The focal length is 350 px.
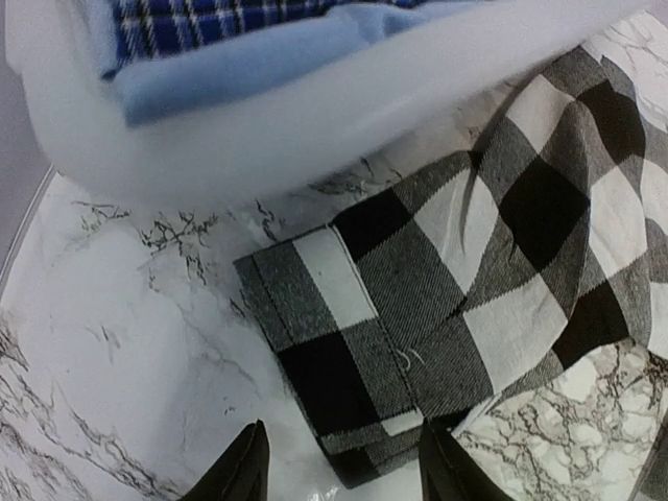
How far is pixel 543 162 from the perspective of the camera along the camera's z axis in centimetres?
13.4

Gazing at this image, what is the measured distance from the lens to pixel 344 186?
0.148 m

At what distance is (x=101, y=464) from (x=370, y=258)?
0.543 ft

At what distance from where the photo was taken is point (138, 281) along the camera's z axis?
14.1cm

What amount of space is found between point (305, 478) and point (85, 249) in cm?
14.9

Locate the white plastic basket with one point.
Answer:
(261,136)

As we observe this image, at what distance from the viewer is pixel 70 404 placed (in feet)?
0.428

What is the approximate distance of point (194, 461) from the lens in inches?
5.03

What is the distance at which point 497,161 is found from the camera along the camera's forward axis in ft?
0.453

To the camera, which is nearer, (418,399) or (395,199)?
(418,399)

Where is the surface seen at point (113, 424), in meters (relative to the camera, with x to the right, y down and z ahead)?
(-0.107, 0.079, 0.130)

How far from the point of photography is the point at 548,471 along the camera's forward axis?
126 millimetres

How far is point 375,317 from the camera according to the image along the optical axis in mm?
132

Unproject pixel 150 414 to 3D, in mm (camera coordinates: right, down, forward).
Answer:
(-85, 70, 131)

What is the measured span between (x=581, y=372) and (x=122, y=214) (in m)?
0.232

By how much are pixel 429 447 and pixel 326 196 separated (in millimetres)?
104
